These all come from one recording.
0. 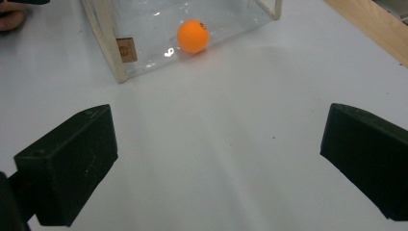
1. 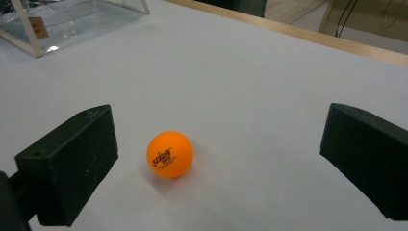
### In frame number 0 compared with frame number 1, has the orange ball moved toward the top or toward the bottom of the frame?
toward the top

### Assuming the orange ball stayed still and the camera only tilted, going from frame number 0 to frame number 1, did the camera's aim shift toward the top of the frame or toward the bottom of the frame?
toward the top of the frame

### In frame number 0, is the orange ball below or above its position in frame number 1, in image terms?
above

